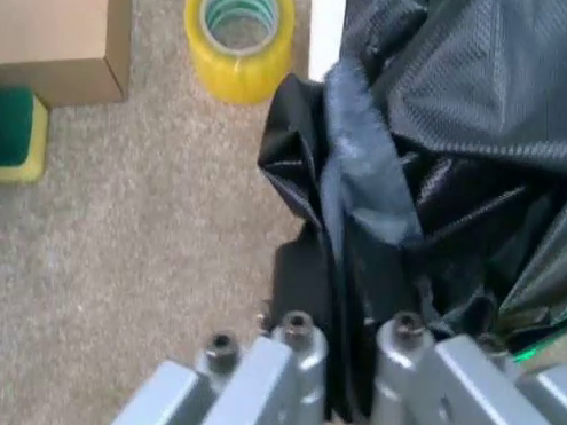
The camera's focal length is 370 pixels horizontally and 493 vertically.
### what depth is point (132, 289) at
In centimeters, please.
37.1 cm

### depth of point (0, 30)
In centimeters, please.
37.9 cm

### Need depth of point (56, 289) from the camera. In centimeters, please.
36.6 cm

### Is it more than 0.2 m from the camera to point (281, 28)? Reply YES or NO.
YES

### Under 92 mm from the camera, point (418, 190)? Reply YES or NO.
NO

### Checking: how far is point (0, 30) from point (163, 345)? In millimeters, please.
282 mm

